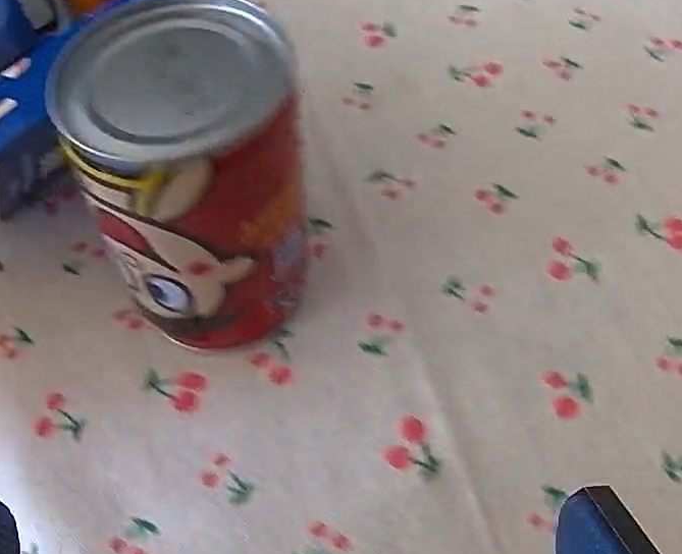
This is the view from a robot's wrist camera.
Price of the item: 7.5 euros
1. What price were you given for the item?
7.5 euros
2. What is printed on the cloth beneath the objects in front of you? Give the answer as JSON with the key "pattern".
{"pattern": "small red cherries with green leaves"}
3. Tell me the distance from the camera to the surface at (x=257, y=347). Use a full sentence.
Seen from the camera, the surface at (x=257, y=347) lies at a depth of 8.1 inches.
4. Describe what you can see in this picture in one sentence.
A red can with a cartoon face on it stands on a pale cloth printed with cherries, with a blue object partly in view behind it at the top left and dark blue tips at the bottom edge.
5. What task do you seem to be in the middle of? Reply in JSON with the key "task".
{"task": "probably reaching for or handling items on a covered surface, such as the can"}
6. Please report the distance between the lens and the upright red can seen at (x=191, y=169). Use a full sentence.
The camera's distance to the upright red can seen at (x=191, y=169) comes out to 5.3 inches.
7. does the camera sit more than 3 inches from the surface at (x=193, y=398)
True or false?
True
